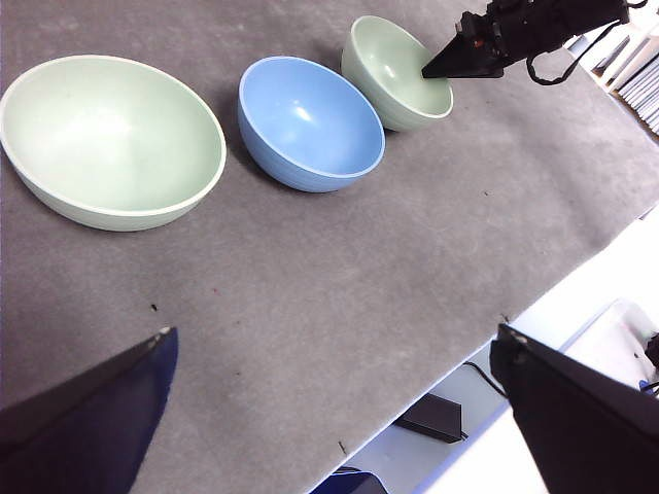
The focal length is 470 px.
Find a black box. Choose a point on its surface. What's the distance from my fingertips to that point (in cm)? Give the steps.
Where the fingertips would meet: pixel (336, 342), depth ~ 13.3 cm
Black box: pixel (432, 417), depth ~ 127.4 cm
Ahead = object depth - fingertip depth = 127.4 - 13.3 = 114.1 cm
Right of the fingertips ~ 26.1 cm
Down from the fingertips ~ 43.5 cm
Distance = sqrt(ahead**2 + right**2 + down**2) = sqrt(114.1**2 + 26.1**2 + 43.5**2) = 124.9 cm
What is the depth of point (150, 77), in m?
0.36
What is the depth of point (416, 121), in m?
0.50
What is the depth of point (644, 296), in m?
0.64
